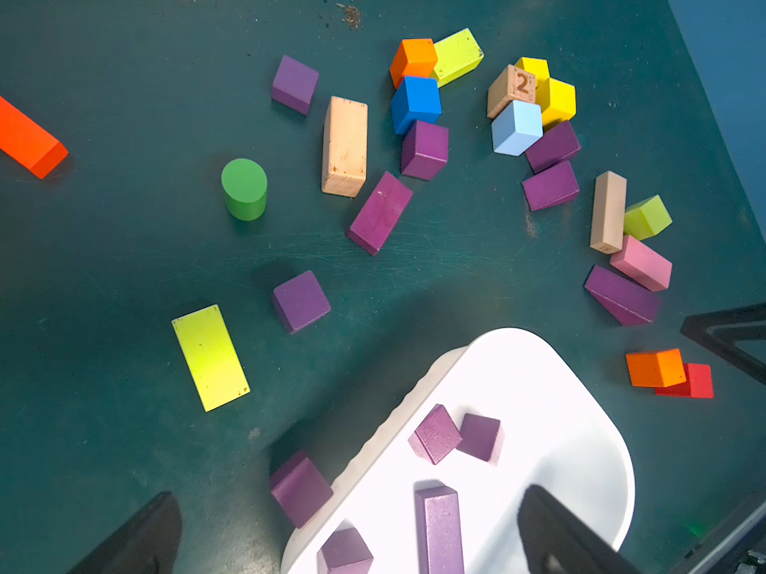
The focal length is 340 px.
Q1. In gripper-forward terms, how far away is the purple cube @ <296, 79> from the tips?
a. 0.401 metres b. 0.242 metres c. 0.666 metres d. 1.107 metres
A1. b

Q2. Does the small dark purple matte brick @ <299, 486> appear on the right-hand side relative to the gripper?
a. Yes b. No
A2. b

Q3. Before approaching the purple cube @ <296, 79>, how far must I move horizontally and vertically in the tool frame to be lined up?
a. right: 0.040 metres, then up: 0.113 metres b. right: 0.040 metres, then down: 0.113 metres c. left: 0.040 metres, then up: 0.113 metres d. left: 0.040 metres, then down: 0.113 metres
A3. c

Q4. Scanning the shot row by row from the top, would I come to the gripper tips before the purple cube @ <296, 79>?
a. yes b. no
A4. b

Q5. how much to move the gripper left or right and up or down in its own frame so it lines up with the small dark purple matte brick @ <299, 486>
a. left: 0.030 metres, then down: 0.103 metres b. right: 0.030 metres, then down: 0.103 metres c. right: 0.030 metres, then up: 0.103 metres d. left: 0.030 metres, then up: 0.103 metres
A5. a

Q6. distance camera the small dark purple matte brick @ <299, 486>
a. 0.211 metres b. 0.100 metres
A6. a

